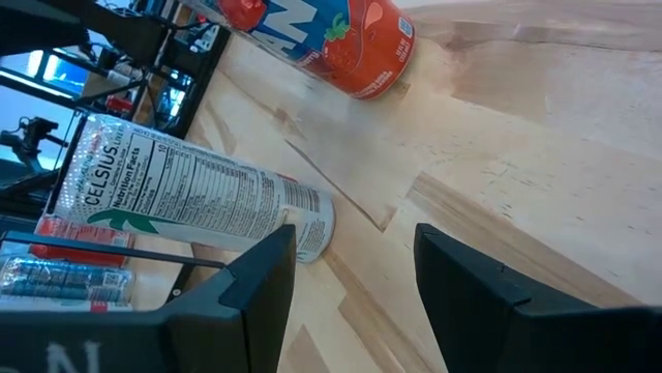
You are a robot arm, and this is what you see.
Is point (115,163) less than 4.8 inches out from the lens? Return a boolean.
false
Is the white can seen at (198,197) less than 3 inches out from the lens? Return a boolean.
false
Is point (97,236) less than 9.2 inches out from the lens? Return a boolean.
false
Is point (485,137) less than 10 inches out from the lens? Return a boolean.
true
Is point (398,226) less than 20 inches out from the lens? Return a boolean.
true
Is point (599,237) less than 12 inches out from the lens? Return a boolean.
true
